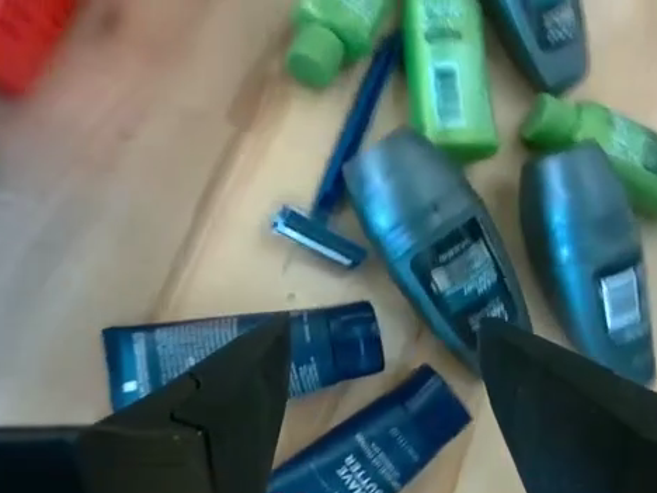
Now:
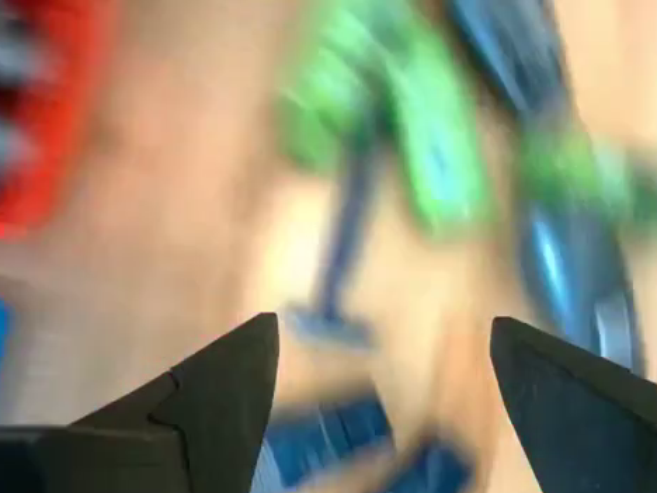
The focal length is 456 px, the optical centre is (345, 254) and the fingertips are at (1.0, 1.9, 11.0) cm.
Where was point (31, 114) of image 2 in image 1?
out of view
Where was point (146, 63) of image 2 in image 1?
out of view
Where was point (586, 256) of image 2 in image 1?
[594, 205]
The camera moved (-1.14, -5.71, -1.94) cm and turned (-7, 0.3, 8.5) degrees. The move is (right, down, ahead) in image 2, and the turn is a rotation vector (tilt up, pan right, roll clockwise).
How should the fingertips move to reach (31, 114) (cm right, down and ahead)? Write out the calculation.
Match in image 1: out of view, so can't triangulate
Depth by eye: about 18.1 cm
Right of the camera = (x - centre x) * depth / focal length = (31 - 345) * 18.1 / 456 = -12.5 cm
Down from the camera = (y - centre y) * depth / focal length = (114 - 254) * 18.1 / 456 = -5.6 cm
Offset = (right, down, depth) - fingertips = (-12.5, -5.6, 18.1) - (1.0, 1.9, 11.0) = (-13.5, -7.5, 7.1) cm
Is that point where the fingertips would close? no
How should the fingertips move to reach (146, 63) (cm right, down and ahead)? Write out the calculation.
Match in image 1: out of view, so can't triangulate
Depth by eye: about 20.2 cm
Right of the camera = (x - centre x) * depth / focal length = (146 - 345) * 20.2 / 456 = -8.8 cm
Down from the camera = (y - centre y) * depth / focal length = (63 - 254) * 20.2 / 456 = -8.5 cm
Offset = (right, down, depth) - fingertips = (-8.8, -8.5, 20.2) - (1.0, 1.9, 11.0) = (-9.8, -10.4, 9.2) cm
Is that point where the fingertips would close? no
